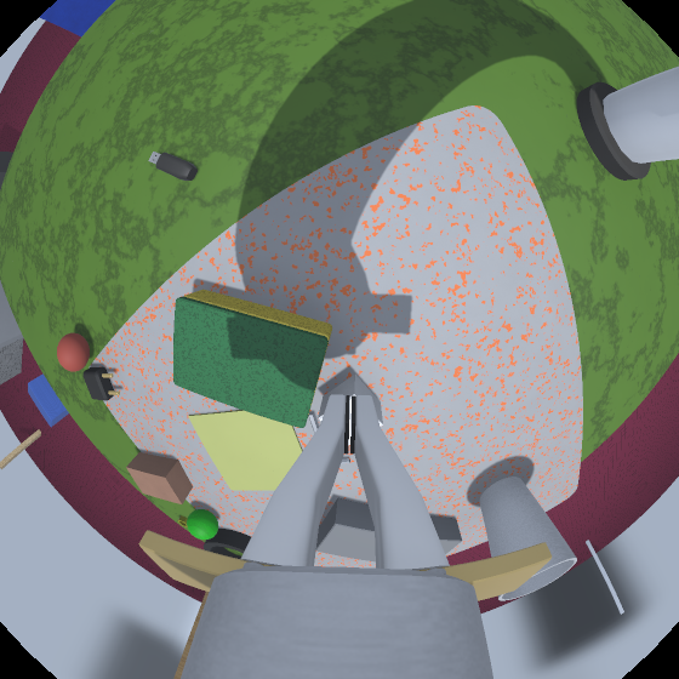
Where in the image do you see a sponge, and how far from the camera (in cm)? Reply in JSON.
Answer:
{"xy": [249, 355], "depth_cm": 15.1}

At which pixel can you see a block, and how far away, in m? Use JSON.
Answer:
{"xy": [358, 531], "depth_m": 0.202}

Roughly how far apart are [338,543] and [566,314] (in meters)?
0.282

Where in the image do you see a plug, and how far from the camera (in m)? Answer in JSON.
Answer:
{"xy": [173, 165], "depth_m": 0.135}

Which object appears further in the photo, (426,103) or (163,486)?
(163,486)

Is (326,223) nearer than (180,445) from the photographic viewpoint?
Yes

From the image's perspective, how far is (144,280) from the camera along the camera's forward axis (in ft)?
0.575

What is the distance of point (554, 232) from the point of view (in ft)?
0.470

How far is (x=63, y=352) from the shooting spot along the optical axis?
163mm

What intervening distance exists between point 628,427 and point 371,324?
2014 millimetres

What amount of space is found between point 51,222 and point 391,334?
36.8 cm

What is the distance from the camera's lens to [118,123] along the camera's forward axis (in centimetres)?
12.9

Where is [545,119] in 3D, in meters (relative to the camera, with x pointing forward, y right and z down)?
(0.114, 0.152, -0.162)

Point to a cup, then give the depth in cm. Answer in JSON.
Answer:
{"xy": [521, 530], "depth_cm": 15.2}

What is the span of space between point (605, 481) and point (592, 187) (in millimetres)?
2289

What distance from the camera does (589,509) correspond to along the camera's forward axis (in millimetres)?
1217

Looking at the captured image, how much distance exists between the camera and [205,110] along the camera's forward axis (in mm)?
131

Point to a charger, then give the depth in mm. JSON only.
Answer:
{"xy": [100, 383], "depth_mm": 194}

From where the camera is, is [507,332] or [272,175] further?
[507,332]

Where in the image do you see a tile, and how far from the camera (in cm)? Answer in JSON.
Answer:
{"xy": [247, 448], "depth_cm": 21.4}

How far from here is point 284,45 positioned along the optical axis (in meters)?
0.111

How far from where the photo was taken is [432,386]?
7.32 inches

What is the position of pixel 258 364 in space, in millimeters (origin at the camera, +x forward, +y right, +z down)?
(153, -46, 14)
